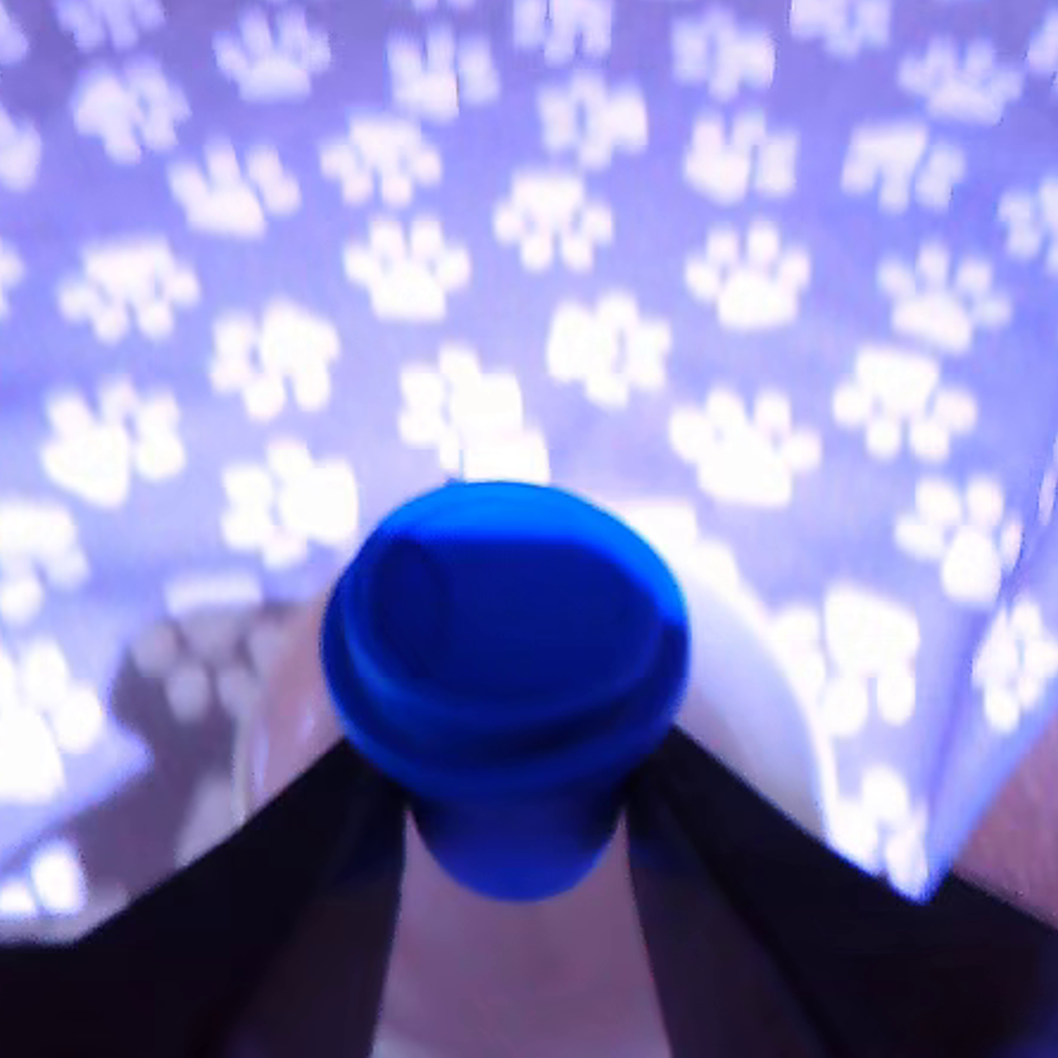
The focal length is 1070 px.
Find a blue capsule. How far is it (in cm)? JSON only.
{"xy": [507, 659], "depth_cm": 9.1}
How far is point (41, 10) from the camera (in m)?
0.325
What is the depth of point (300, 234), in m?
0.288
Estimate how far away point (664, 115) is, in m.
0.309
